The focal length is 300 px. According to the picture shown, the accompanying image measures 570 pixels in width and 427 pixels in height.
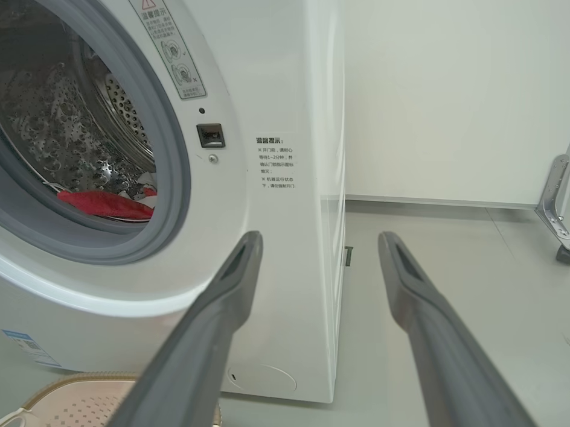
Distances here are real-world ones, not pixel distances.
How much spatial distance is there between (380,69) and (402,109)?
0.108 metres

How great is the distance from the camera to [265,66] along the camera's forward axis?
196 millimetres

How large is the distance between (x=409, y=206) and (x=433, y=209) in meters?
0.071

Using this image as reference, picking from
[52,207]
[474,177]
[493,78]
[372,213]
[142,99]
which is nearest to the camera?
[142,99]

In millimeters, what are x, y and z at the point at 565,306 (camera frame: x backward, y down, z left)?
(-557, 196, -584)

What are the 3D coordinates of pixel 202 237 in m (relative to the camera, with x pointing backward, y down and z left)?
(-0.318, 0.026, 0.086)

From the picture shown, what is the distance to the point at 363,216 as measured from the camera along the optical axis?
35.13 inches

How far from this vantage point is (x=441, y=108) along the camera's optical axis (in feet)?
2.205

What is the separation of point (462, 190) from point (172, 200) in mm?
770

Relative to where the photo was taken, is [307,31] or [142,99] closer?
[307,31]

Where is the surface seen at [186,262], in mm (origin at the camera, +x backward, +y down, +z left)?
(-344, 55, 111)

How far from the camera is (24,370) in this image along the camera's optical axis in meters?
0.588

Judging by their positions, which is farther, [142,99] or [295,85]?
[142,99]

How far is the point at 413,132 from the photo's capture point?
721 mm

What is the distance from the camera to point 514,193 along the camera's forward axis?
0.746 meters

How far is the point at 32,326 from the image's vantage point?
466 mm

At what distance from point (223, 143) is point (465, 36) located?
62.6cm

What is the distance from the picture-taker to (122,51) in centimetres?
22.4

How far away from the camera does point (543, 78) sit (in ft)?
1.916

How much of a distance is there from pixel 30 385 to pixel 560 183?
126.2 cm

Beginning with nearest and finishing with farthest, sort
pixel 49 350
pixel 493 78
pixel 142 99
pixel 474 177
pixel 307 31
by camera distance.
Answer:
1. pixel 307 31
2. pixel 142 99
3. pixel 49 350
4. pixel 493 78
5. pixel 474 177

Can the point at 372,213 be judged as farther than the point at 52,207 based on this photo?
Yes

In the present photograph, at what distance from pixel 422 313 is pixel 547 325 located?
0.693 meters
